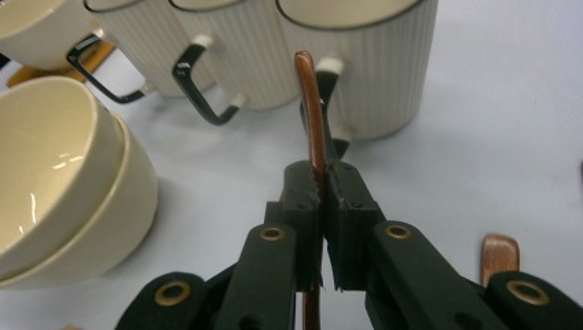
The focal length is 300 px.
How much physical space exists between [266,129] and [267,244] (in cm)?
18.7

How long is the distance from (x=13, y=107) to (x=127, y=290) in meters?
0.140

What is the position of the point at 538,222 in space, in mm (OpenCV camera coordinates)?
(135, 31, 162)

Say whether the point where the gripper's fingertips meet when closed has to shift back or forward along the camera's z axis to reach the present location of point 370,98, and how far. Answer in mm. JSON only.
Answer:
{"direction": "forward", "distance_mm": 60}

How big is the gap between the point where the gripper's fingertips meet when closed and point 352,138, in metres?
0.103

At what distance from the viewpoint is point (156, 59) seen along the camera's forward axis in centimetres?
24.5

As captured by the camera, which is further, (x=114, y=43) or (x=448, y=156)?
(x=114, y=43)

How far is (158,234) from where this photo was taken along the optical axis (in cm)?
21.5

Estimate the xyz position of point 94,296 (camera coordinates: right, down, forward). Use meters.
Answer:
(-0.134, 0.089, 0.201)

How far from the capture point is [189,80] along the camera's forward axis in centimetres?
18.1

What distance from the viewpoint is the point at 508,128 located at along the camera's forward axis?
19.5cm

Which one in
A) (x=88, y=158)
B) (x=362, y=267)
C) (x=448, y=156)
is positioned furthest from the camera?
(x=448, y=156)

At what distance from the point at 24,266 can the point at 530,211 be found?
0.263 metres

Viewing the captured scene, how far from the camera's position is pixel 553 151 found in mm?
180

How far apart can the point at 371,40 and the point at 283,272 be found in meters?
0.122

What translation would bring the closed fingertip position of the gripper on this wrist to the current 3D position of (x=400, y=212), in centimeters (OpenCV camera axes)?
(5.8, 2.2, 7.0)

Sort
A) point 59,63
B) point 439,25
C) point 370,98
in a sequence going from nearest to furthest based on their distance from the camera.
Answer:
point 370,98 → point 439,25 → point 59,63

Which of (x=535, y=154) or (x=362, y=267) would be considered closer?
(x=362, y=267)

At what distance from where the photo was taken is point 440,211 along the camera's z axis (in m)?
0.177

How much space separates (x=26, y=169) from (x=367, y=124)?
236 millimetres

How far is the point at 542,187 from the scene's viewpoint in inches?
6.72

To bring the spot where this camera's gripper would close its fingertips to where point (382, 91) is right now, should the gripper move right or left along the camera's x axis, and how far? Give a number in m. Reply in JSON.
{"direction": "right", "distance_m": 0.043}

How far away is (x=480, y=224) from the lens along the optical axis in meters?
0.168

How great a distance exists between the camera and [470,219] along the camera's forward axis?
171 mm

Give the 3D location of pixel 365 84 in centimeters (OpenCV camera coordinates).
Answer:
(4.0, -4.4, 16.3)

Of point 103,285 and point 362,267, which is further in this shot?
point 103,285

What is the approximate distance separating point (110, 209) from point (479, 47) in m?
0.285
